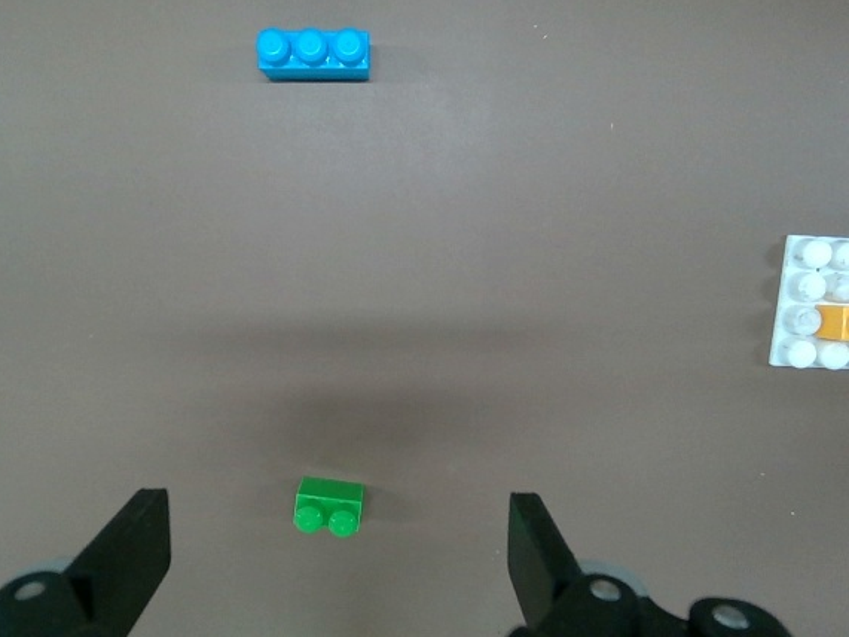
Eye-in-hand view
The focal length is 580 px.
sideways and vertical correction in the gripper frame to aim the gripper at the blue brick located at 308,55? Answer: Left: 4.8 centimeters, up: 22.5 centimeters
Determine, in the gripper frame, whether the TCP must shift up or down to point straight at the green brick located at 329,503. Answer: Down
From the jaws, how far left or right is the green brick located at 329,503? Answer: Left: 3.6 centimeters
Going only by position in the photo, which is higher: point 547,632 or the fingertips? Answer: The fingertips
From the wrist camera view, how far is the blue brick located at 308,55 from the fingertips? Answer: Roughly 40.6 centimeters
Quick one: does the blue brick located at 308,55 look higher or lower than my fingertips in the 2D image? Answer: Higher
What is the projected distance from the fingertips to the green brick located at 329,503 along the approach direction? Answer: Roughly 36.2 centimeters
